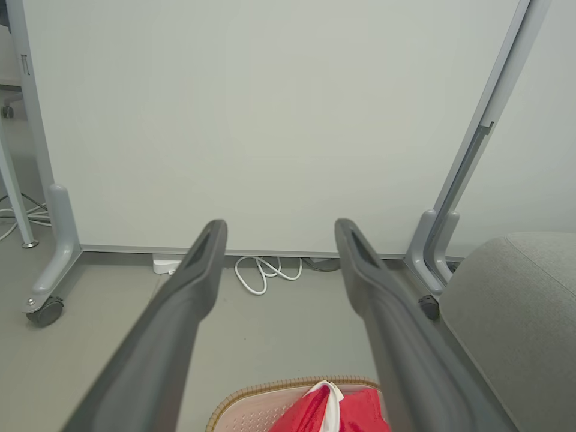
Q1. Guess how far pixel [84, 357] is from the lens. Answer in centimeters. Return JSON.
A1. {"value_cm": 56.4}

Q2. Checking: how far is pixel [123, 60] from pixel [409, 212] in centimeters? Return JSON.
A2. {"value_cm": 76.7}

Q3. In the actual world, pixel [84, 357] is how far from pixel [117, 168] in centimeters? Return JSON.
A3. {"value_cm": 39.0}

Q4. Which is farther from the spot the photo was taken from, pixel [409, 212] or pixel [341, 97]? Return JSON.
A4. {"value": "pixel [409, 212]"}

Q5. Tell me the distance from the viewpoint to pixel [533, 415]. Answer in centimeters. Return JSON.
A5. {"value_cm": 41.9}

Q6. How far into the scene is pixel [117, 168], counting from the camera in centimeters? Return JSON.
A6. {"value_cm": 64.0}

